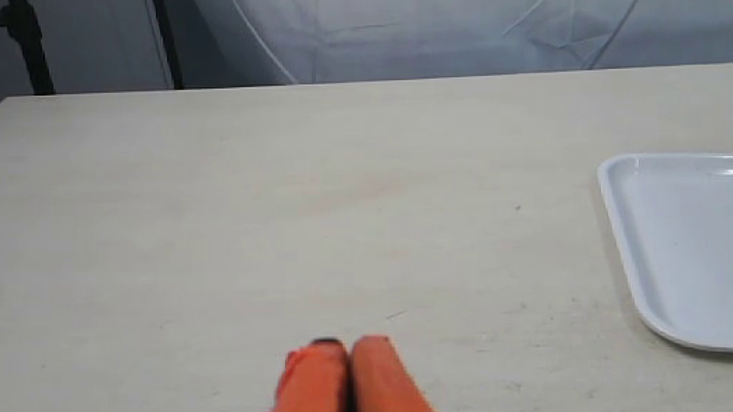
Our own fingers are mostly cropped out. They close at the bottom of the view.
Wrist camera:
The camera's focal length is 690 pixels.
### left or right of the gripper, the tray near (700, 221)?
Right.

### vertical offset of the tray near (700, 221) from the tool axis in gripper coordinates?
9.9 cm down.

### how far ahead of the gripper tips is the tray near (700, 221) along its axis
33.0 cm.

